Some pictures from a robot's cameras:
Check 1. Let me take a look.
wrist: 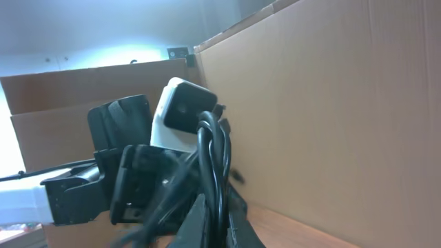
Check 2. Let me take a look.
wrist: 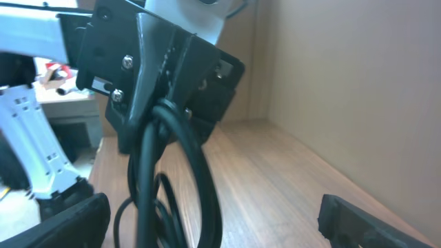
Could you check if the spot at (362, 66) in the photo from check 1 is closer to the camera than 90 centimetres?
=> yes
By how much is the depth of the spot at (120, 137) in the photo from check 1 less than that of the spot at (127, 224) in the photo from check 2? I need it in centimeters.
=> 29.3 centimetres
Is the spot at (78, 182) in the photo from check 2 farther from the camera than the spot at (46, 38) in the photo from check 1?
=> no
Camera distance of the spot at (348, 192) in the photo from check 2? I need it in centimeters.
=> 65.6 centimetres
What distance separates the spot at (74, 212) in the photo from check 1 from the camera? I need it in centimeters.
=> 25.4 centimetres
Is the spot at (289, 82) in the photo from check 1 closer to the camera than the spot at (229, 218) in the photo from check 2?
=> no
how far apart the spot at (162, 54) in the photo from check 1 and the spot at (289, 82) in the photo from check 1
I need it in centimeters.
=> 173.7 centimetres
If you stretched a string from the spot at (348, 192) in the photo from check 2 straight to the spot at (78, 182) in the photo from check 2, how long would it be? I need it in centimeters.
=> 70.1 centimetres
